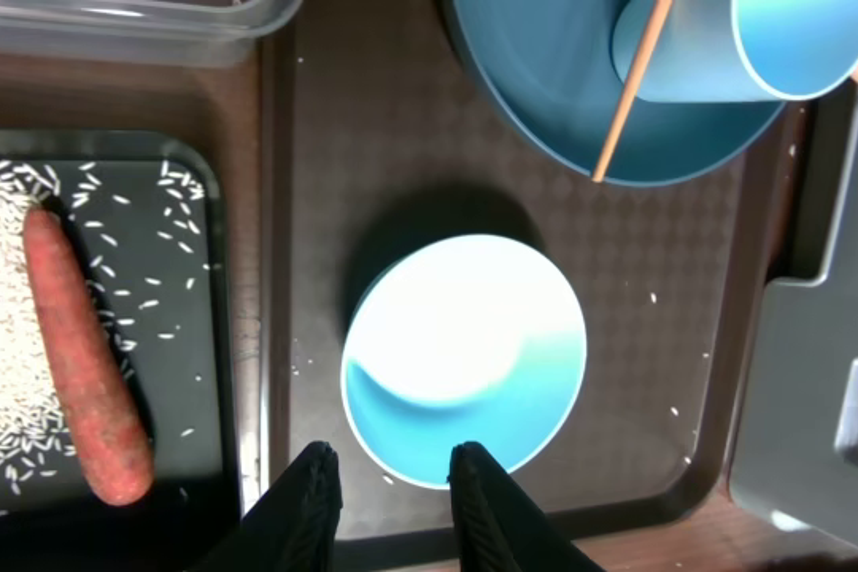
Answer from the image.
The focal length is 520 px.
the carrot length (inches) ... 5.1
